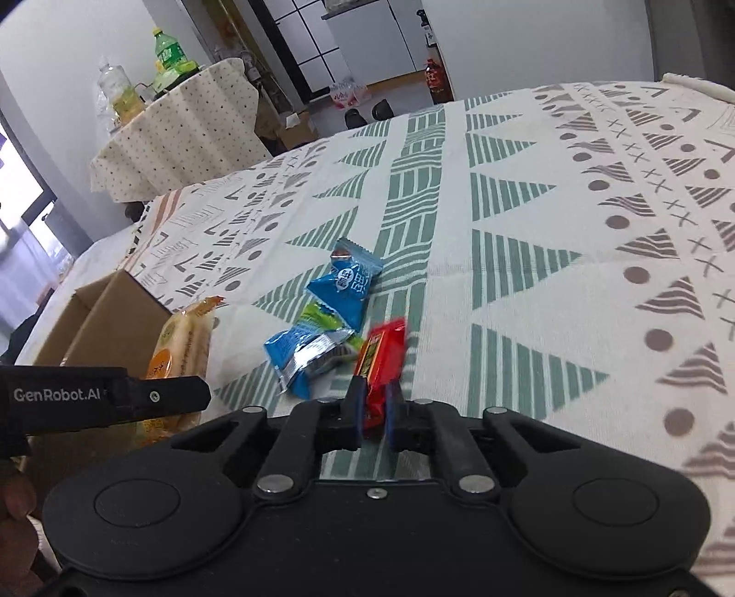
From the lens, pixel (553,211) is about 8.6in away.
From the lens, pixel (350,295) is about 8.5in away.
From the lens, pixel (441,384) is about 6.6in away.
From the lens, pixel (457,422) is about 3.3in away.
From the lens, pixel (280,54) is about 99.4in away.
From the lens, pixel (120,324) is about 7.7in away.
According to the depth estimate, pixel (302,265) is 11.4in from the camera.
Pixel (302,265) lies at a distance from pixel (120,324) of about 6.3in.
